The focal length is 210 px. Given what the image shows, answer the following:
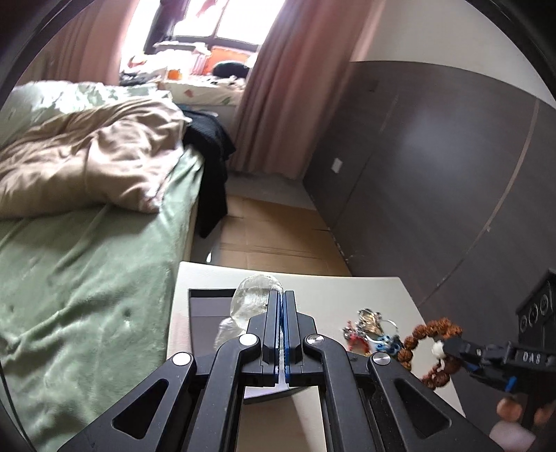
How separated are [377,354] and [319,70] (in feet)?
5.485

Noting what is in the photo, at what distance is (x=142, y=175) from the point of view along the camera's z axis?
1.122 feet

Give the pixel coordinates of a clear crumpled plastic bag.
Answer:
(252, 299)

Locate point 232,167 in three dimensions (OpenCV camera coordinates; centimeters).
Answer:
(-36.0, -56.9, 153.2)

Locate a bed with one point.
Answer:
(87, 261)

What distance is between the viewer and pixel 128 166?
1.106ft

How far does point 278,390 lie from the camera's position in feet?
0.494

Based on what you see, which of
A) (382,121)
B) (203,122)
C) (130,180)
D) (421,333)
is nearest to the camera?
(421,333)

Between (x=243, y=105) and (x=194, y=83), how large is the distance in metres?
0.462

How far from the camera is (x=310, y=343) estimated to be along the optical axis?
0.075 meters

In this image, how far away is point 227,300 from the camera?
224 millimetres

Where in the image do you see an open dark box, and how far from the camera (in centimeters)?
(205,313), 22.9 centimeters

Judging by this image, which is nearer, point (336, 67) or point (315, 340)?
point (315, 340)

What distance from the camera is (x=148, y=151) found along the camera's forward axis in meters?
0.452

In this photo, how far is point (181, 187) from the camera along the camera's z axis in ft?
1.502

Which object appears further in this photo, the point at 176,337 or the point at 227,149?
the point at 227,149

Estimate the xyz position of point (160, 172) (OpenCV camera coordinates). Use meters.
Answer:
(-0.269, -0.156, 0.411)

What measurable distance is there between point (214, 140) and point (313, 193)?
1030 mm

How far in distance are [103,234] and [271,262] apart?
2.574ft

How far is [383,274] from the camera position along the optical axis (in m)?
0.881
